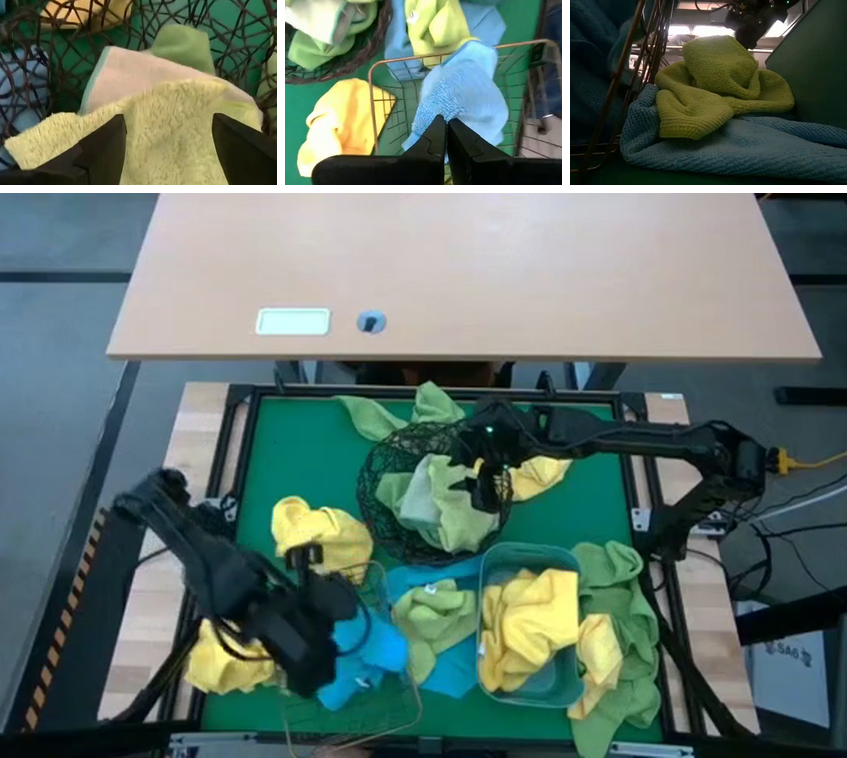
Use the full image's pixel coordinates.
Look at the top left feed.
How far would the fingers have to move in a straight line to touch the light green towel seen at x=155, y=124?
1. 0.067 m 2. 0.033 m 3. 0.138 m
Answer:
2
